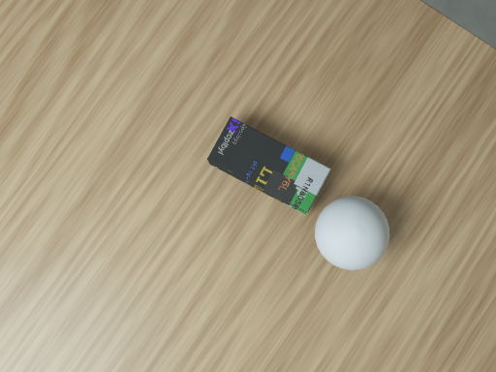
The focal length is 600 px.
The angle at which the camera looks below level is 84°.
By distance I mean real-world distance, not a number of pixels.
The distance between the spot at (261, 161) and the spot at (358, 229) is 109 mm.
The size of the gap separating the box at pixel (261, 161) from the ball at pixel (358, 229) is 10 mm.
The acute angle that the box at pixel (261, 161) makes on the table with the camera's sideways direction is 28°.
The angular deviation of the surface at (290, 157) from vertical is 90°.
